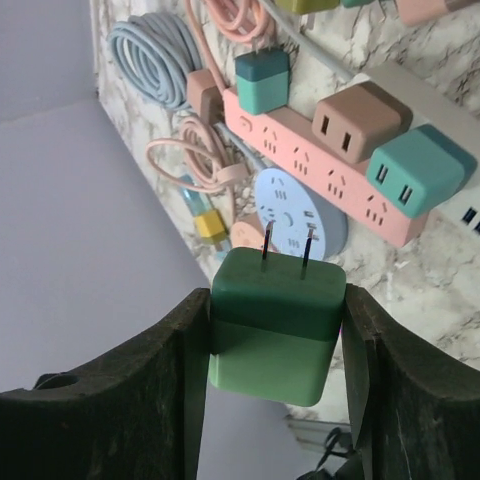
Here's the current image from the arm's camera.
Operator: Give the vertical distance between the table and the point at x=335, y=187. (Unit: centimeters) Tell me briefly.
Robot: Measured up from the table, the point at x=335, y=187 is at 2.9cm.
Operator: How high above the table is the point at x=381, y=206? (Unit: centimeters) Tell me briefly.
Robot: Relative to the table, the height of the point at x=381, y=206 is 2.8cm.
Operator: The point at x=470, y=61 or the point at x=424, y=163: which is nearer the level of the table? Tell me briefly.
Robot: Of the point at x=470, y=61 and the point at x=424, y=163, the point at x=470, y=61 is lower.
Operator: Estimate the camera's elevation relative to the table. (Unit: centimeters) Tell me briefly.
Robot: The lens's height over the table is 24.5cm.
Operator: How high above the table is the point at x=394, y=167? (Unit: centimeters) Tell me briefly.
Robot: The point at x=394, y=167 is 7.7cm above the table.
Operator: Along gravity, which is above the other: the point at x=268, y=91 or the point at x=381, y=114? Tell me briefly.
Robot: The one that's higher is the point at x=381, y=114.
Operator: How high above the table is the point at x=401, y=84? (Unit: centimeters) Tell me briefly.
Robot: The point at x=401, y=84 is 1.7cm above the table.
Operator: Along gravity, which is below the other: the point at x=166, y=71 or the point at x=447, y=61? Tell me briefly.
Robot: The one that's lower is the point at x=447, y=61.
